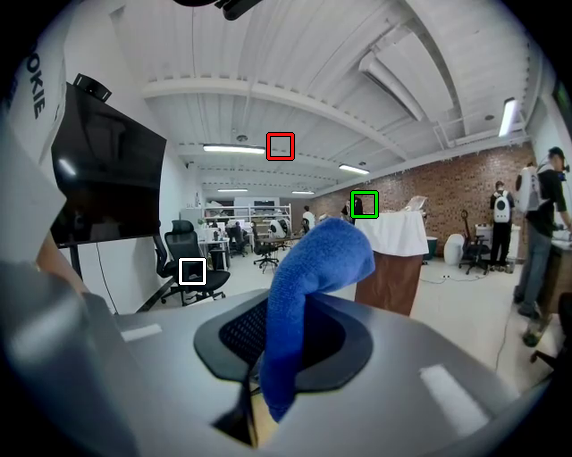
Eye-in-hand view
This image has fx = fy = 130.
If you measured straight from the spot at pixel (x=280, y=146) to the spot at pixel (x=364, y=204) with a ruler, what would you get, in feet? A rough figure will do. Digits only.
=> 11
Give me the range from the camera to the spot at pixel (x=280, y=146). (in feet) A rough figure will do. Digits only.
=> 10
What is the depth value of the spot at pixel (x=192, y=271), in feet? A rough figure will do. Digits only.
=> 5
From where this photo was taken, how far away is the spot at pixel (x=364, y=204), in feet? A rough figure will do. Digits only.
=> 14
